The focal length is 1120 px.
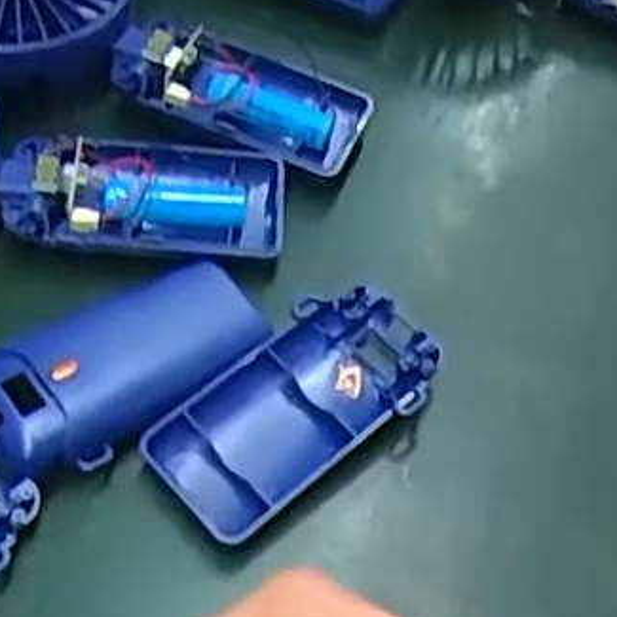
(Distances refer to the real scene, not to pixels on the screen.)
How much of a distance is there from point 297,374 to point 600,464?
0.100 metres

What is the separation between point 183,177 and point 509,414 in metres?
0.141

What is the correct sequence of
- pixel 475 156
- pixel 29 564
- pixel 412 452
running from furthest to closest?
pixel 475 156
pixel 412 452
pixel 29 564

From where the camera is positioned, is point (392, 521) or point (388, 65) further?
point (388, 65)

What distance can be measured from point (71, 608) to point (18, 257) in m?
0.127

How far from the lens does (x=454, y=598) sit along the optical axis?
1.074 ft

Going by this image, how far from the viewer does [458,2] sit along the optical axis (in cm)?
47.5

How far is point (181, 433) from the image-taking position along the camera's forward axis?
1.115ft

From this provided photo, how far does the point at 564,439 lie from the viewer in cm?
36.2

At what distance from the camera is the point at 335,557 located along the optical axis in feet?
1.099

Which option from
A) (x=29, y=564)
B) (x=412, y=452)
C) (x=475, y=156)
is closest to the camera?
(x=29, y=564)

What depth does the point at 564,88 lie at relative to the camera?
1.476 feet

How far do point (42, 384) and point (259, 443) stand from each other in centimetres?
6.7

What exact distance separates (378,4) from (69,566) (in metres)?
0.266

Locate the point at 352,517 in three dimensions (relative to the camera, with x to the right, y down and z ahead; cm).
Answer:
(1.3, 6.3, 34.2)

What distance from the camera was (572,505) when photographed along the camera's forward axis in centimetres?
34.7

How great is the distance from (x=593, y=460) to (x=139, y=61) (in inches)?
8.46

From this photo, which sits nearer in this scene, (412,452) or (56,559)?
(56,559)

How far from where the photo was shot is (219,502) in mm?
333

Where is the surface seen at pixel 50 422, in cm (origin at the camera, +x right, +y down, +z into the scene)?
(-7.5, 3.3, 32.7)

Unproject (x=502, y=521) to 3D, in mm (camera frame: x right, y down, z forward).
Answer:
(59, 64, 343)

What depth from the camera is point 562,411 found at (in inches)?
14.51

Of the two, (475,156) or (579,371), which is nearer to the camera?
(579,371)
